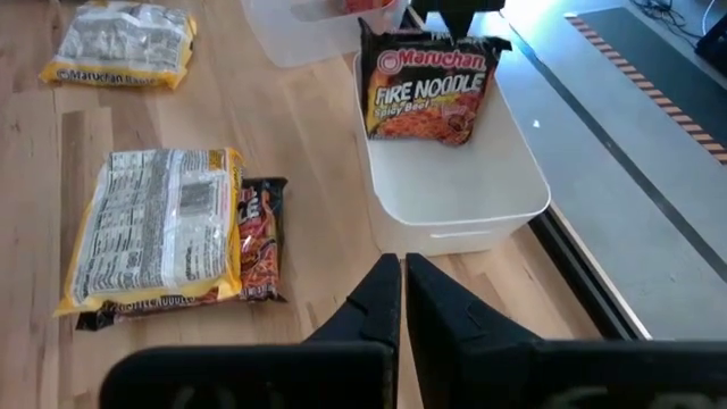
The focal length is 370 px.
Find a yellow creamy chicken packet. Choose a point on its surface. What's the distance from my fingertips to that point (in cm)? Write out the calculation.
Where the fingertips would meet: pixel (407, 267), depth ≈ 10.9 cm
Yellow creamy chicken packet: pixel (157, 239), depth ≈ 25.2 cm
Ahead = object depth - fingertip depth = 25.2 - 10.9 = 14.3 cm
Right of the fingertips ≈ -15.7 cm
Down from the fingertips ≈ 0.5 cm
Distance = sqrt(ahead^2 + right^2 + down^2) = sqrt(14.3^2 + (-15.7)^2 + 0.5^2) = 21.2 cm
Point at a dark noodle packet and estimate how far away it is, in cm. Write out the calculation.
Location: (427, 72)
Opposite edges: (362, 78), (484, 94)
Size in pixels = sqrt((484 - 362)^2 + (94 - 78)^2) = 123 px
True size ≈ 12.0 cm
Depth = focal length * true size / size in pixels = 370 * 12.0 / 123 = 36.1 cm
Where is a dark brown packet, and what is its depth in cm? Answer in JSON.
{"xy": [115, 312], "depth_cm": 25.9}
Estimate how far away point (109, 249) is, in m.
0.25
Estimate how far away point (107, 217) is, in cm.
25.9
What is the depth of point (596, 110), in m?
1.81
